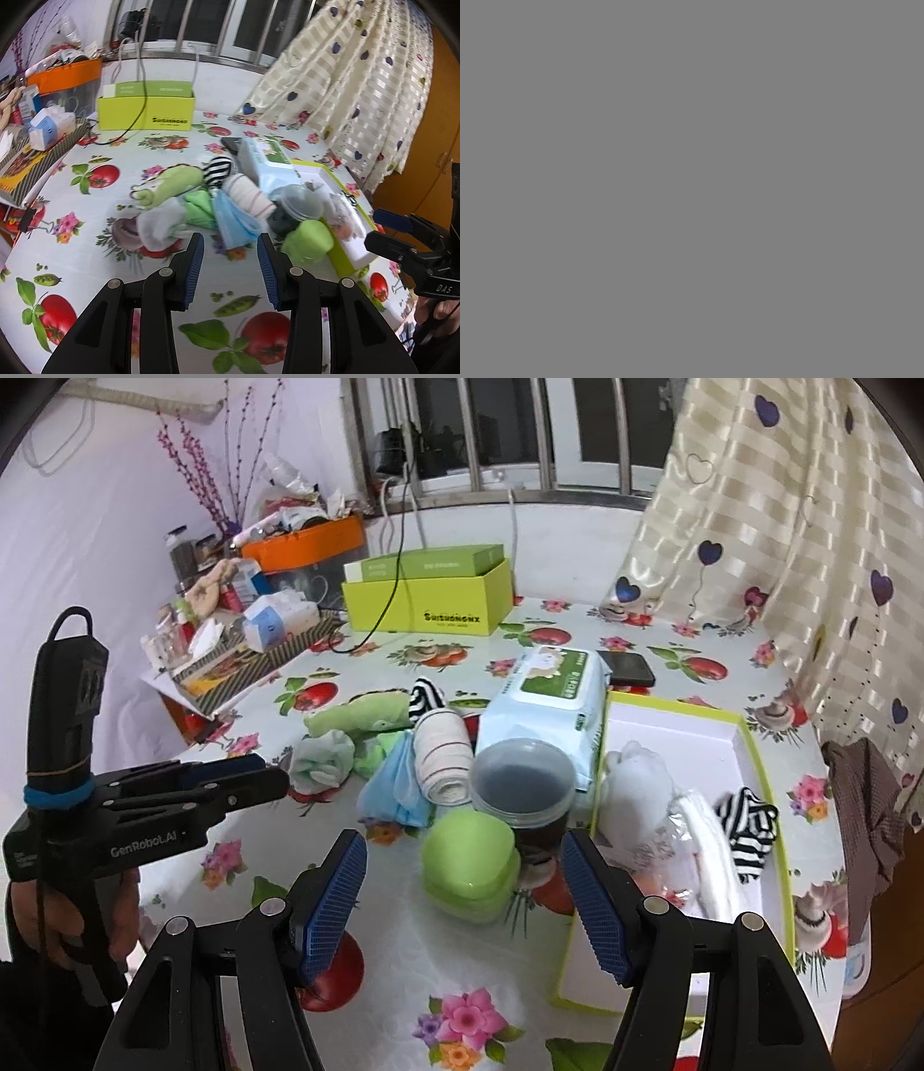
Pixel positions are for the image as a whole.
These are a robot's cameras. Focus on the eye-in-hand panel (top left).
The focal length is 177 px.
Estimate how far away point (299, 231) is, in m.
0.197
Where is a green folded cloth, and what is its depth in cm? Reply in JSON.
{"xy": [201, 211], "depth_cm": 24.7}
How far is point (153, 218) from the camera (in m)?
0.183
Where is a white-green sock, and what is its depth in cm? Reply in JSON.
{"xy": [161, 224], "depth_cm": 17.8}
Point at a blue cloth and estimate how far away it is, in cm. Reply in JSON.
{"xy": [233, 222], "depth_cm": 21.7}
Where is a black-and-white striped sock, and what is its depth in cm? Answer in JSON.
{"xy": [220, 170], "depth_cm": 25.2}
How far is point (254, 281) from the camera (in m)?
0.196
